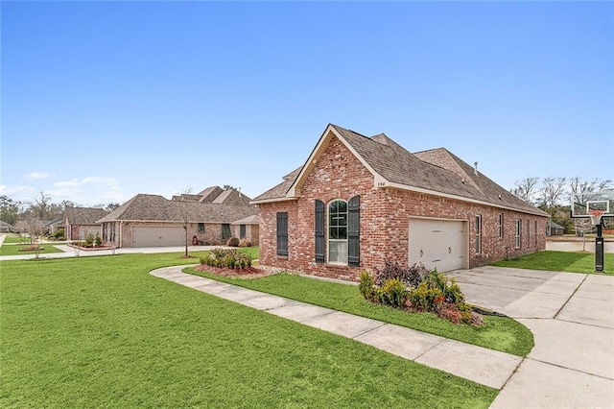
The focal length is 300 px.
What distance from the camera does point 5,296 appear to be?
858 cm

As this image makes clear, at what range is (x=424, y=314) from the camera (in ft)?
21.1

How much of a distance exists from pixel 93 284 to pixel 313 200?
8015 millimetres

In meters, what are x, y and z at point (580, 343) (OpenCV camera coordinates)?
(4.58, 2.32, 5.09)

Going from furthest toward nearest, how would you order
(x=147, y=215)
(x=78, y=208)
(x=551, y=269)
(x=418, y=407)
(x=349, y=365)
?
(x=78, y=208)
(x=147, y=215)
(x=551, y=269)
(x=349, y=365)
(x=418, y=407)

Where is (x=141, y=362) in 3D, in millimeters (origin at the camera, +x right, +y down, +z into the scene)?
(-2330, 2221, 4285)

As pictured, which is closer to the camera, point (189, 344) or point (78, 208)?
point (189, 344)

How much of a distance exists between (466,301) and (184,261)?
14.5 m

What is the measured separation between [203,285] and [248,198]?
41.0 meters

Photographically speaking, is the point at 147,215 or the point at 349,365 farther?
the point at 147,215

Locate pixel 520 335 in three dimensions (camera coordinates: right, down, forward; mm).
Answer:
(3739, 2294, 5332)

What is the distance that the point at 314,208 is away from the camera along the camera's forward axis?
11477mm

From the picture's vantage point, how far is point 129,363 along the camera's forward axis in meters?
4.25

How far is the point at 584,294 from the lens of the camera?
8.74 m

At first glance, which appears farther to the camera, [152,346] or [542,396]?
[152,346]

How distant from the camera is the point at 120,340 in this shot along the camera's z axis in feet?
16.9

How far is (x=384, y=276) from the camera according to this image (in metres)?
8.19

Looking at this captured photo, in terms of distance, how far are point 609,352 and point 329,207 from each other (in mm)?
7732

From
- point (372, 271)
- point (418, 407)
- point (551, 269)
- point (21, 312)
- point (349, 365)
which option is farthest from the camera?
point (551, 269)

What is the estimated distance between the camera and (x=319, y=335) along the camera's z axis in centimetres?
532

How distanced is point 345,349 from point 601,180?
218ft

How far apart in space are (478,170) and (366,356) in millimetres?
18867

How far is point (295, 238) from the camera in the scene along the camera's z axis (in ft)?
40.5
